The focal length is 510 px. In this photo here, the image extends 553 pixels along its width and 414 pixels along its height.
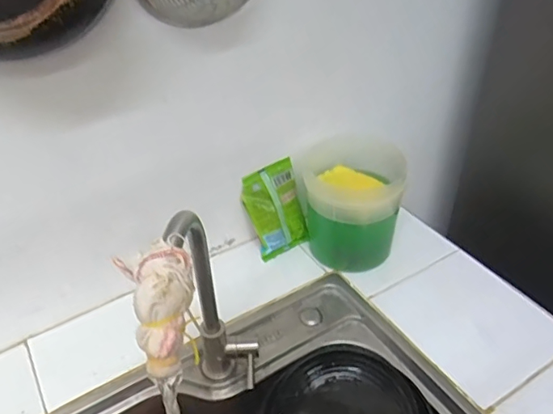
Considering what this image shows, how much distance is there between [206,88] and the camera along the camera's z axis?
0.74 metres

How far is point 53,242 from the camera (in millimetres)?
633

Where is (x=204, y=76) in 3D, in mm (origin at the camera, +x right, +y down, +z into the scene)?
(-102, -187, 732)

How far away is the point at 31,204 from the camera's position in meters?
0.60

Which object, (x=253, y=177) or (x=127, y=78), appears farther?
(x=253, y=177)

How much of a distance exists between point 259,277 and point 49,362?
0.31 meters

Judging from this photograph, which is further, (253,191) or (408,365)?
(253,191)

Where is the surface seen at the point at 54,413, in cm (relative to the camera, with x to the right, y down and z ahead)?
(-25.9, 24.1, 59.7)

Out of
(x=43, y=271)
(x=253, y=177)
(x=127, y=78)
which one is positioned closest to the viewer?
(x=127, y=78)

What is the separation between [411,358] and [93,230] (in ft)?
1.42

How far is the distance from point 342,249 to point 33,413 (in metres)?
0.44

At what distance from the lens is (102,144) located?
61.1cm

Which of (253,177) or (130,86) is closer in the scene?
(130,86)

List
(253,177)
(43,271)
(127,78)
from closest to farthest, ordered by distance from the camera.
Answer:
(127,78) → (43,271) → (253,177)

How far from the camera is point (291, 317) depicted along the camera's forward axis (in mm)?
692

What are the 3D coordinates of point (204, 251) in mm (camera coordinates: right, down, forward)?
(-72, 45, 509)

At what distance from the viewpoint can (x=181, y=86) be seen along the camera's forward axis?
64.2 centimetres

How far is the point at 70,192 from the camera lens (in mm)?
619

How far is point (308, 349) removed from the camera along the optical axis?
0.67 m

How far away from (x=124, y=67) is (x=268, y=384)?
0.41 meters

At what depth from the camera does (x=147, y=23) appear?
1.801 ft

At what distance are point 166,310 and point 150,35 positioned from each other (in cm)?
33.2

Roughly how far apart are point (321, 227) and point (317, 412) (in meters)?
0.27
